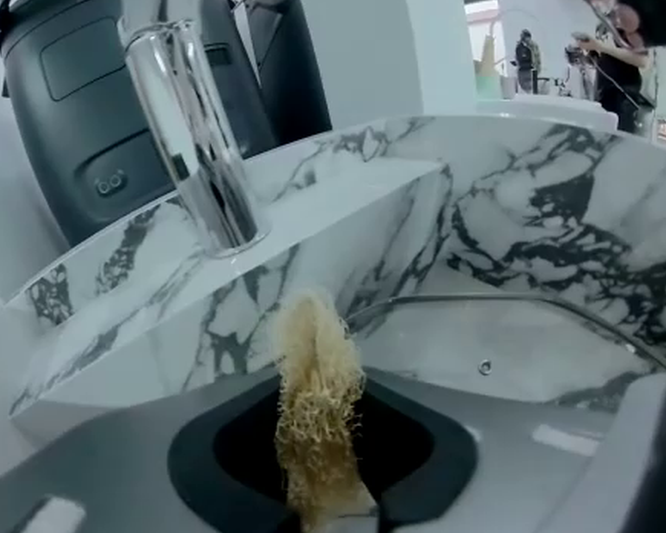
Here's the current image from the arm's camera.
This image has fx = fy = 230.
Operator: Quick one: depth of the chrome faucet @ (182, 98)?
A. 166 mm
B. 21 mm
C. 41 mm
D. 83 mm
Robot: D
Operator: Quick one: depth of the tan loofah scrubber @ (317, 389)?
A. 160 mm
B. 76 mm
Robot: B
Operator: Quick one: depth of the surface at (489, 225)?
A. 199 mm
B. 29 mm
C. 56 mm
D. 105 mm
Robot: A
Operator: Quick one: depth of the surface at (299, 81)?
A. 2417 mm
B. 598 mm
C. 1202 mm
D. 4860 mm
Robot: B
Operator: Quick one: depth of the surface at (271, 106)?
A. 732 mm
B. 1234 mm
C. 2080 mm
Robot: A
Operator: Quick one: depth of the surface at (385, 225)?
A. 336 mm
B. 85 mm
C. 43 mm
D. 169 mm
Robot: D
